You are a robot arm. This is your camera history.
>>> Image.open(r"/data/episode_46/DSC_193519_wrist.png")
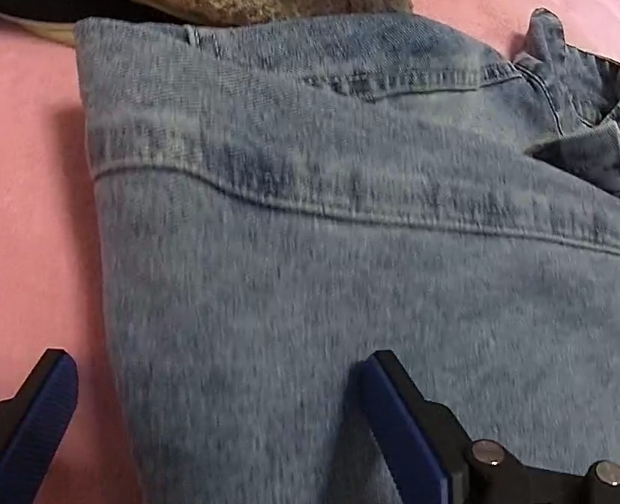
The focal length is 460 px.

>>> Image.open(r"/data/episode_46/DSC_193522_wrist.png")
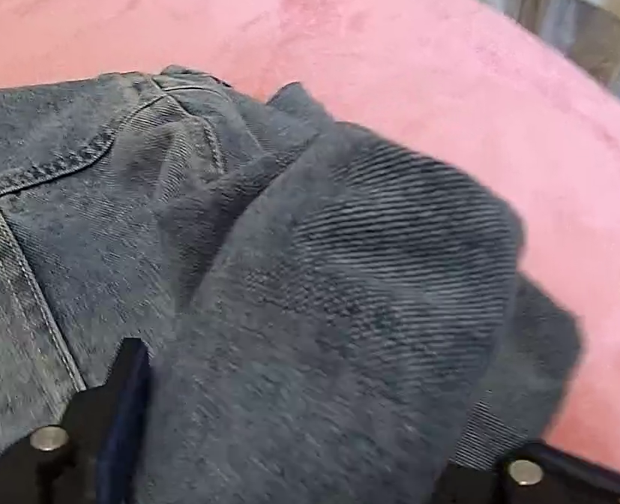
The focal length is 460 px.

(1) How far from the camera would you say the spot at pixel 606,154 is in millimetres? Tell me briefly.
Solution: Roughly 294 mm from the viewpoint.
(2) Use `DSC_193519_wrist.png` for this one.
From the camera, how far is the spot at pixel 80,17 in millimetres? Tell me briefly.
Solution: Estimated at 136 mm.
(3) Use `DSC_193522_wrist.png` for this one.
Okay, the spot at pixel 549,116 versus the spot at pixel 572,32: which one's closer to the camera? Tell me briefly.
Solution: I'd say the spot at pixel 549,116.
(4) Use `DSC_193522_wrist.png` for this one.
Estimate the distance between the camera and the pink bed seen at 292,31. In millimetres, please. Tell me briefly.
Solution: Roughly 351 mm from the viewpoint.
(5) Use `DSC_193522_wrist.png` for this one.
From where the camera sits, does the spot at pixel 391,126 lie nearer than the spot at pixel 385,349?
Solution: nope
